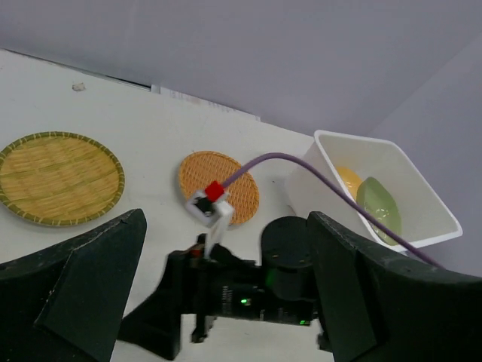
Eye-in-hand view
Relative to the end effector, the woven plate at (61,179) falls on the left.
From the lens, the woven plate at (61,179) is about 45.9 centimeters away.
